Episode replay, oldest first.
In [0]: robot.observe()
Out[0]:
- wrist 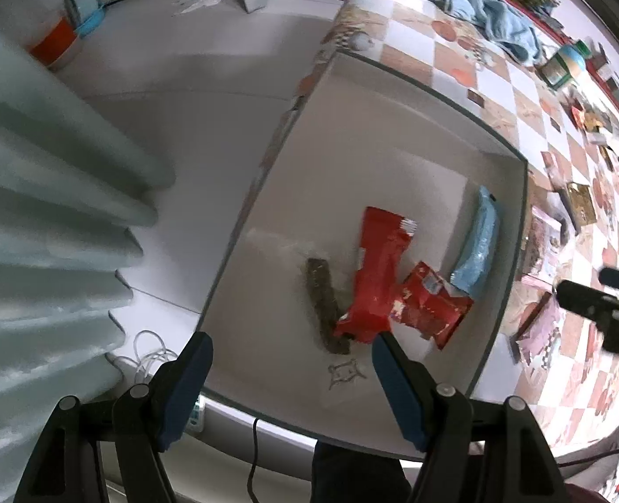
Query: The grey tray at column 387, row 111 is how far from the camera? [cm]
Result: 22.2
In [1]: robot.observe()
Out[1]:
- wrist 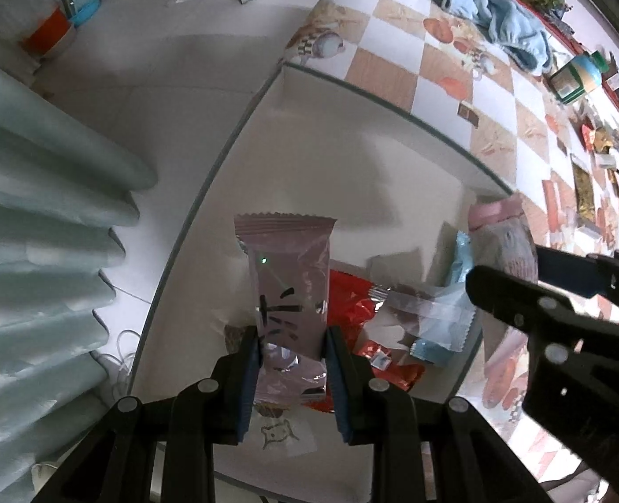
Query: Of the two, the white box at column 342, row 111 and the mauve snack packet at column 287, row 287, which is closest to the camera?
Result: mauve snack packet
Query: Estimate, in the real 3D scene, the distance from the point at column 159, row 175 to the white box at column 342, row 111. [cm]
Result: 79.0
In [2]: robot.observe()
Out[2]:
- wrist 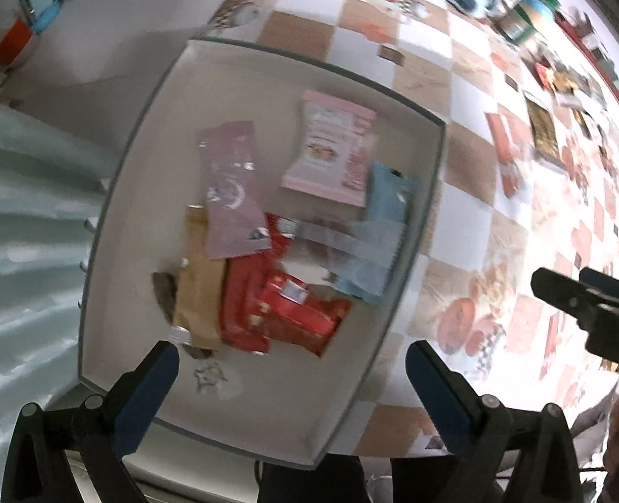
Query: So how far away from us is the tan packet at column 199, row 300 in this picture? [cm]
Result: 16.5
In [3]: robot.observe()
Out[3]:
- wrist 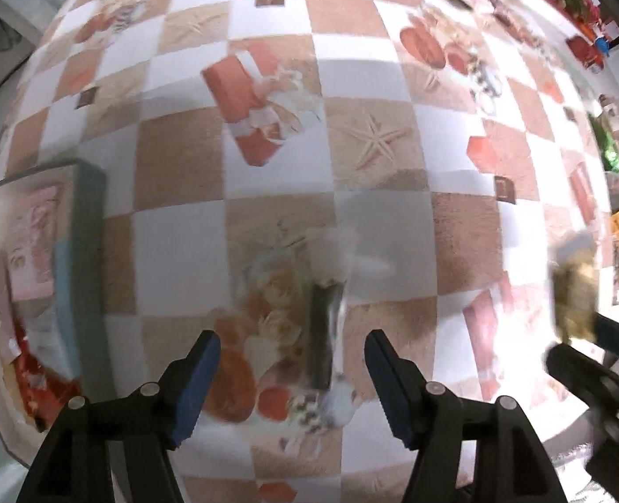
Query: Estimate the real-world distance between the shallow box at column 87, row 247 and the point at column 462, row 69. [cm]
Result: 33.9
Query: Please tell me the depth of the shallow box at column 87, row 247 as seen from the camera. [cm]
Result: 14.0
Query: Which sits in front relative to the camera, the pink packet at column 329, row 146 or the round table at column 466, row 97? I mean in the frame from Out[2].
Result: pink packet
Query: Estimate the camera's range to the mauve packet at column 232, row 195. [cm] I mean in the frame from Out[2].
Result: 17.5
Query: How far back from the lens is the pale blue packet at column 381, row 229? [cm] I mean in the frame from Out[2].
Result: 17.3
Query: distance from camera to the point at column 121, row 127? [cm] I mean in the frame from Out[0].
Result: 84.4
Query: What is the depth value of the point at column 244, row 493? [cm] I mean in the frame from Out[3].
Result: 15.0
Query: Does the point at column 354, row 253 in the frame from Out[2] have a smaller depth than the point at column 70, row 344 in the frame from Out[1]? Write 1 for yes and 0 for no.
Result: 1
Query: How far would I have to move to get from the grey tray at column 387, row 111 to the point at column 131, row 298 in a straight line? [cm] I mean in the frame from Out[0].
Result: 86.9
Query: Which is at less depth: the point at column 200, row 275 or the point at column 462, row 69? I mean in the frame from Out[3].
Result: point at column 200, row 275
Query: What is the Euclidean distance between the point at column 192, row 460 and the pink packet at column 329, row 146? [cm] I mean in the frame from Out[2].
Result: 78.7
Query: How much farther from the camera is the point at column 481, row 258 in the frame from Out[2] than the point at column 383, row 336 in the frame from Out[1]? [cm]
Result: 3.2
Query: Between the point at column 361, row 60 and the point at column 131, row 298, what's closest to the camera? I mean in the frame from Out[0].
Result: point at column 361, row 60
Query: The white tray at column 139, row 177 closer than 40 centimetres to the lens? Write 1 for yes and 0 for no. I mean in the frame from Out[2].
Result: 1
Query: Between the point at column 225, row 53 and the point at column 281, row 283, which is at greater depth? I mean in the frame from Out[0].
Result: point at column 225, row 53
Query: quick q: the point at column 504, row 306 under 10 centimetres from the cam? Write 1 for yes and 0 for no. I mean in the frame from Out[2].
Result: 0
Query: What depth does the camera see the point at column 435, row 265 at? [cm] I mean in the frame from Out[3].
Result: 16.8
